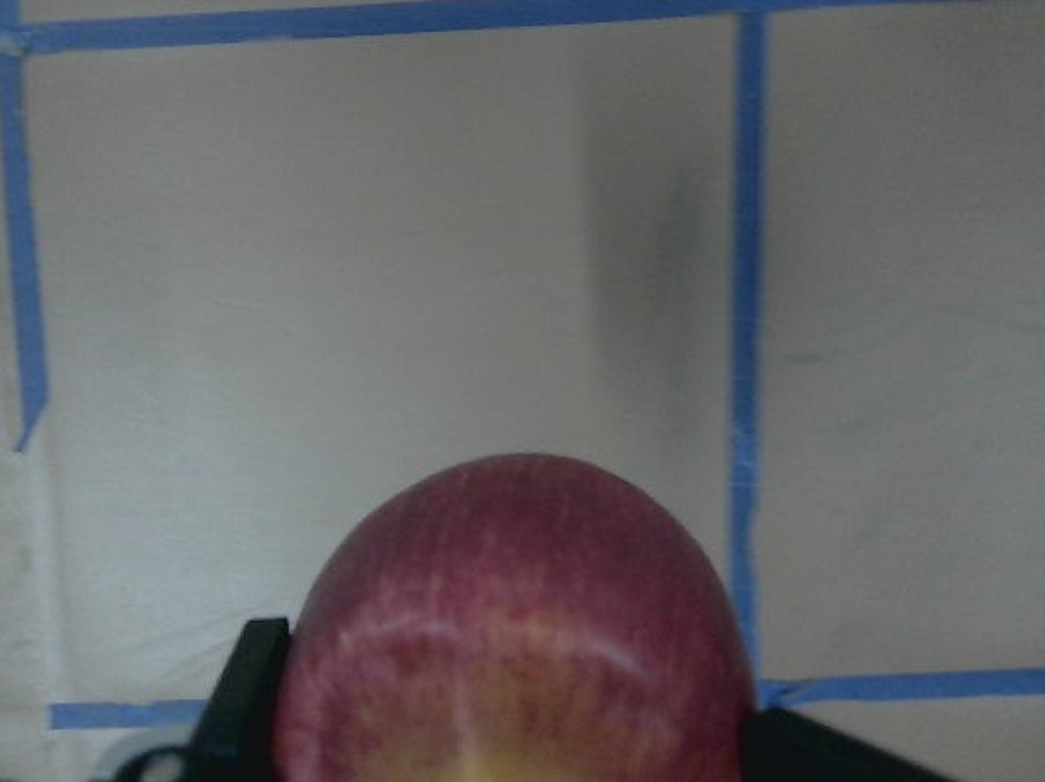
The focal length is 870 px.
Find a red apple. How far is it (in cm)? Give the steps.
Pixel: (516, 623)
Edge pixels: (301, 617), (732, 617)
Span in the image = 732 - 301 = 431 px
True span ~ 7.2 cm
Distance from the camera = focal length * true span / span in the image = 870 * 7.2 / 431 = 14.5 cm
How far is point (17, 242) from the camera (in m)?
0.31
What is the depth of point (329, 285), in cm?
30.6
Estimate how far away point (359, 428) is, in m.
0.31
